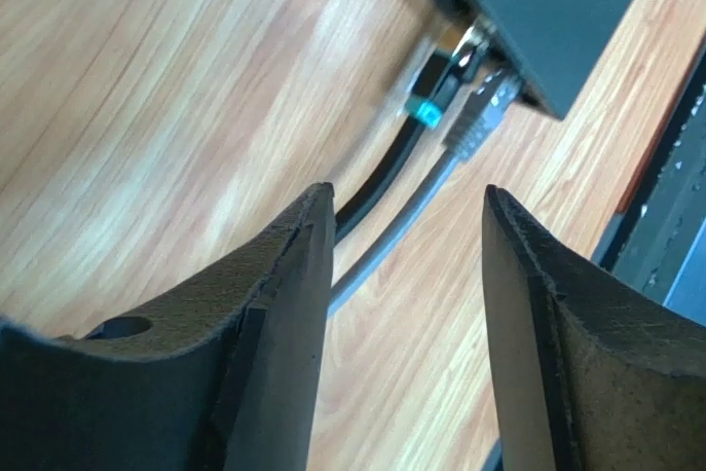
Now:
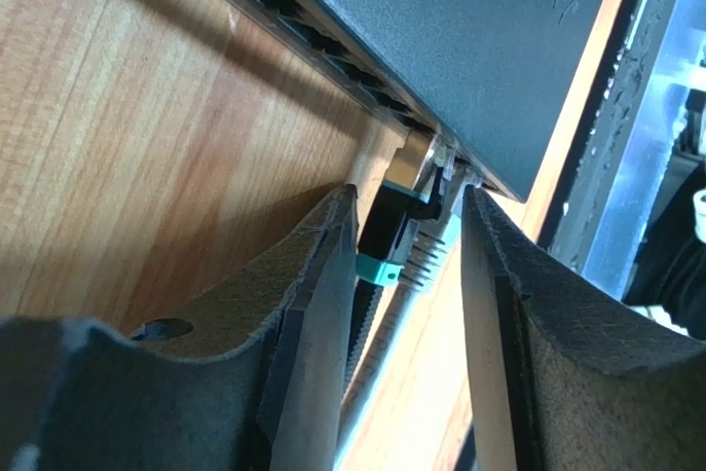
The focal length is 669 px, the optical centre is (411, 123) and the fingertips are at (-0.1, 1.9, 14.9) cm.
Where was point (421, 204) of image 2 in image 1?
[458, 66]
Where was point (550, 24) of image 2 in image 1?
out of view
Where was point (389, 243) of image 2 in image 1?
[432, 86]
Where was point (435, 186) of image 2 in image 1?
[470, 58]
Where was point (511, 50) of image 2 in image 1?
out of view
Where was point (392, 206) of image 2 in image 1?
[437, 63]
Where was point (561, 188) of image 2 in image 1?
[636, 191]
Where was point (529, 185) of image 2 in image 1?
[562, 102]
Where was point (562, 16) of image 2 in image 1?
out of view
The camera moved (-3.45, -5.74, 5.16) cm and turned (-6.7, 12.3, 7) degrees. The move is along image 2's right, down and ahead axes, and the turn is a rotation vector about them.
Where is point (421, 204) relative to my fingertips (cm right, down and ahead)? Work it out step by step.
Match in image 1: (458, 66)
Lens distortion: small
Corrected for the turn = (458, 66) rotated by (6.7, -12.3, -7) degrees = (301, -12)
Shift in y = -12 - 204 = -216 px
Pixels from centre = -12 - 123 = -135 px
Depth = (focal length × move down - pixels from centre × move ahead) / shift = (669 × (-5.74) - (-135) × 5.16) / (-216) = (-3840.06 - (-696.6)) / (-216) = -3143.46 / (-216) = 14.6 cm
Right of the camera = (x - centre x) × depth / focal length = (421 - 411) × 14.6 / 669 = 0.2 cm
Down from the camera = (y - centre y) × depth / focal length = (204 - 123) × 14.6 / 669 = 1.8 cm
Offset = (right, down, depth) - fingertips = (0.2, 1.8, 14.6) - (-0.1, 1.9, 14.9) = (0.3, -0.1, -0.3) cm
Between the fingers? yes
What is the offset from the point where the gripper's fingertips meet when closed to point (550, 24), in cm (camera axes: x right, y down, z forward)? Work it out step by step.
Match in image 1: out of view, so can't triangulate
Depth by eye ≈ 16.4 cm
Right of the camera = (x - centre x) × depth / focal length = (550 - 411) × 16.4 / 669 = 3.4 cm
Down from the camera = (y - centre y) × depth / focal length = (24 - 123) × 16.4 / 669 = -2.4 cm
Offset = (right, down, depth) - fingertips = (3.4, -2.4, 16.4) - (-0.1, 1.9, 14.9) = (3.5, -4.3, 1.5) cm
Between the fingers? no
